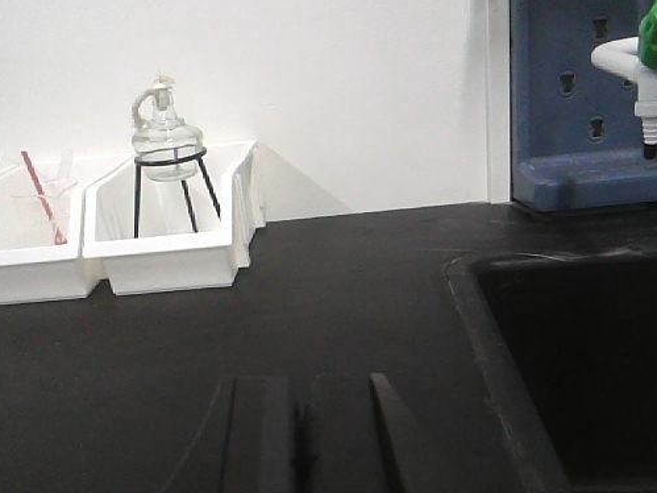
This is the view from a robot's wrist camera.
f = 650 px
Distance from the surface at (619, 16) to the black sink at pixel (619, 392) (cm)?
42.9
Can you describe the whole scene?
A dark countertop runs up to a white wall, with two white plastic bins at the left, one with a clear glass vessel on a three-legged black stand and the other with a red stick-like item. On the right is a black sink basin, with a blue panel behind it and a white fitting with a green part at the edge. The middle of the counter is mostly empty.
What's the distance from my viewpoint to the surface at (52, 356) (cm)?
55.0
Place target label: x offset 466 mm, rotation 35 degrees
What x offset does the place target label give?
466 mm
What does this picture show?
A black countertop with a sink on the right and white plastic bins against the wall, one of them holding a glass vessel on a black stand.
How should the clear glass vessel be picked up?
Gently, since it's breakable glass.
